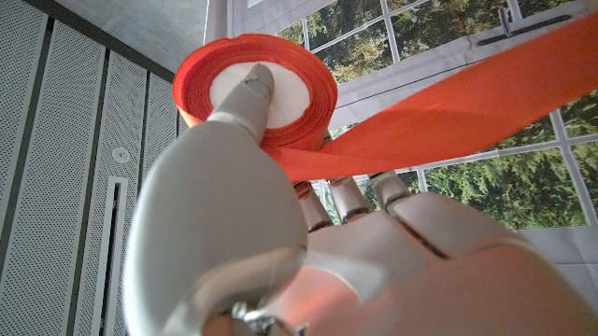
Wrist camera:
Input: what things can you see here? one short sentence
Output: a silvery robot hand, a roll of orange-red ribbon, perforated grey panels and a backdrop showing windows with greenery.
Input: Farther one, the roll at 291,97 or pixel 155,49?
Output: pixel 155,49
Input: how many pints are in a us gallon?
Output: 8 pints
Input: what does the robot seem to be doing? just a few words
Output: holding and unrolling a ribbon
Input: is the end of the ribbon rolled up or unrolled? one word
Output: unrolled
